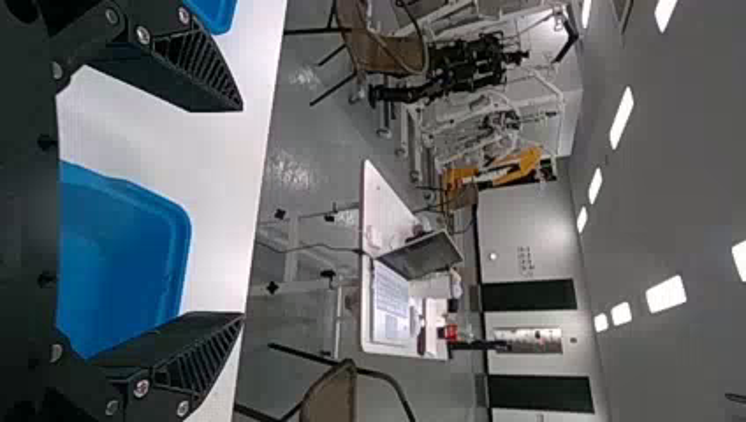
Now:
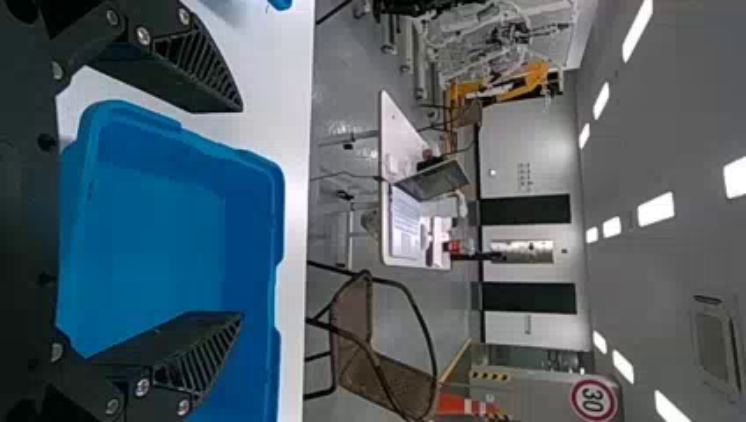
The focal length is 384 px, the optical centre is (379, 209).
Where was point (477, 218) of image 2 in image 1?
[479, 304]
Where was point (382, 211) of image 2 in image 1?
[362, 289]
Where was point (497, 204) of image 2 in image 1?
[498, 289]
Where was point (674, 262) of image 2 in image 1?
[696, 354]
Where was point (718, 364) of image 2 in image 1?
out of view
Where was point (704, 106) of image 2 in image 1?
[699, 188]
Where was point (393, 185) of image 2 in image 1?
[375, 259]
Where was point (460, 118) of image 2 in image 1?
[456, 200]
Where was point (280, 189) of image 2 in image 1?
[183, 239]
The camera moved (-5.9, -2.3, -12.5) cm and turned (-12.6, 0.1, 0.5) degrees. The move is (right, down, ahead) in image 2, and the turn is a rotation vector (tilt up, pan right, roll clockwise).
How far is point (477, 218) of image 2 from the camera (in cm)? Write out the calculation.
Match in image 1: (479, 304)
Lens distortion: small
With the camera's turn undone = (479, 304) rotated by (12.6, -0.1, -0.5) degrees = (476, 217)
Parallax in x = 476 − 477 = -1 px, too small to triangulate
Depth by eye ≈ 918.6 cm
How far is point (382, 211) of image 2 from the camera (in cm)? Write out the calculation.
Match in image 1: (362, 289)
Lens distortion: small
With the camera's turn undone = (362, 289) rotated by (12.6, -0.1, -0.5) degrees = (362, 204)
Parallax in x = 362 − 382 = -20 px
Pixels from centre = 362 − 379 = -17 px
Depth = (focal length × move right − pixels from centre × move ahead) ÷ parallax = (384 × (-5.9) − (-17) × (-12.5)) ÷ (-20) = (-2265.6 − 212.5) ÷ (-20) = -2478.1 ÷ (-20) = 123.9 cm
